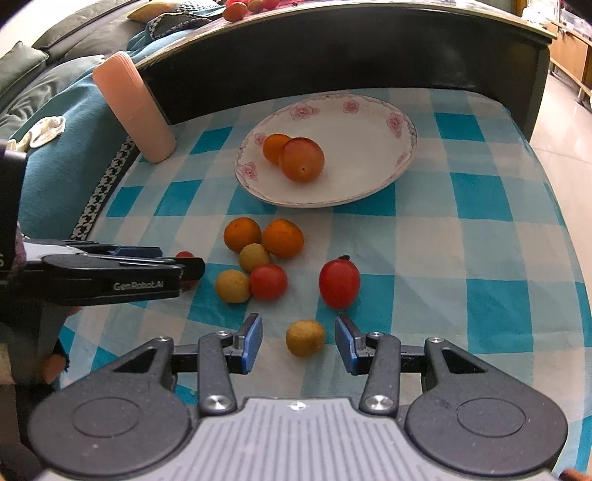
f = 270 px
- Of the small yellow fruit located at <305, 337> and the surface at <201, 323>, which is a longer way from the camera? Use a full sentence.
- Of the small yellow fruit located at <305, 337> and the surface at <201, 323>, the one farther from the camera is the surface at <201, 323>.
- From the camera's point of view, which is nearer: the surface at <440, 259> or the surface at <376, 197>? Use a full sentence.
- Looking at the surface at <440, 259> and the surface at <376, 197>, what sits nearer the lens is the surface at <440, 259>.
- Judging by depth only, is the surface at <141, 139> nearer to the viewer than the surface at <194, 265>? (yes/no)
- no
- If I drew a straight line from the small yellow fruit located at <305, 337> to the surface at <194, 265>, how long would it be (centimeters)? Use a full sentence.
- Measured in 3D, the distance from the small yellow fruit located at <305, 337> to the surface at <194, 265> is 10.8cm.
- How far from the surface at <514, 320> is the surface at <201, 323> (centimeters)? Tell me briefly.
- Straight-line distance, the surface at <201, 323> to the surface at <514, 320>: 25.1cm.
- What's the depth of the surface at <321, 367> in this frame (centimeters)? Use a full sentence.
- The photo places the surface at <321, 367> at a depth of 18.0cm.
